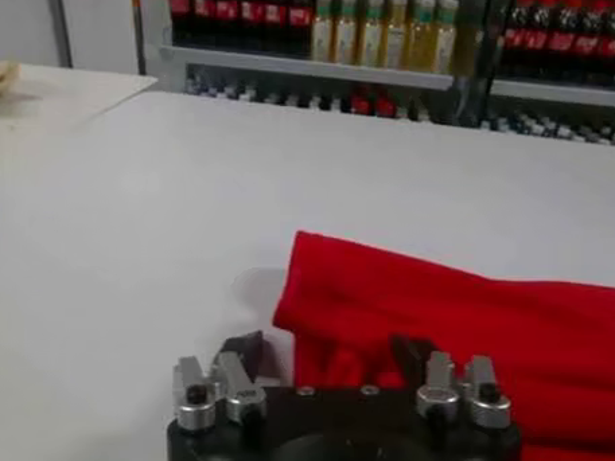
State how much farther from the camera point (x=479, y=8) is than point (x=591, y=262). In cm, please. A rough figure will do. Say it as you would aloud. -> Eighty-five centimetres.
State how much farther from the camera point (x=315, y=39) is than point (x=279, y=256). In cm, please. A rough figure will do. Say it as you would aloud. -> One hundred one centimetres.
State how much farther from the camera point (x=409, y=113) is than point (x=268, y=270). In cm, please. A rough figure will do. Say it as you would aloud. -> One hundred twenty-four centimetres.
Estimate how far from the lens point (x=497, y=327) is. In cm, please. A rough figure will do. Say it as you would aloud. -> Twenty-seven centimetres.
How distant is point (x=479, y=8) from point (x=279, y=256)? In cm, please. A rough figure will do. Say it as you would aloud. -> One hundred eighteen centimetres.
